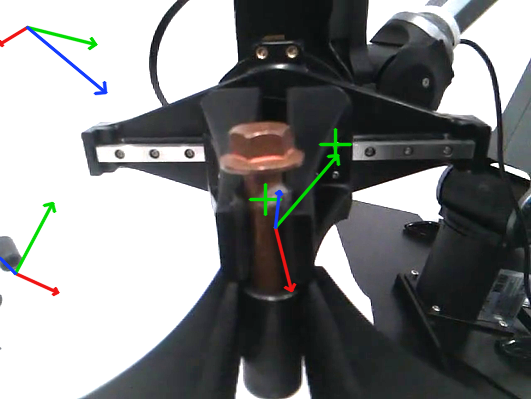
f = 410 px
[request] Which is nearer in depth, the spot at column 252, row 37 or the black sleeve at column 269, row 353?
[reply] It's the black sleeve at column 269, row 353.
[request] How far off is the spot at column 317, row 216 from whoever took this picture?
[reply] Looks like 15.6 cm.
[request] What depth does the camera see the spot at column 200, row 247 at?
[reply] Its depth is about 47.4 cm.
